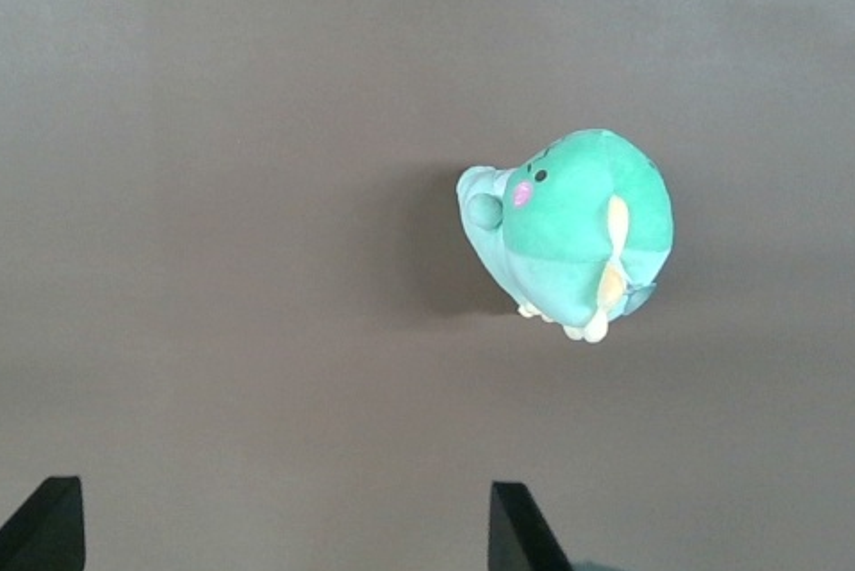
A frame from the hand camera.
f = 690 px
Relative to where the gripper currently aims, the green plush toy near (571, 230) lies fifteen centimetres to the right and four centimetres up.
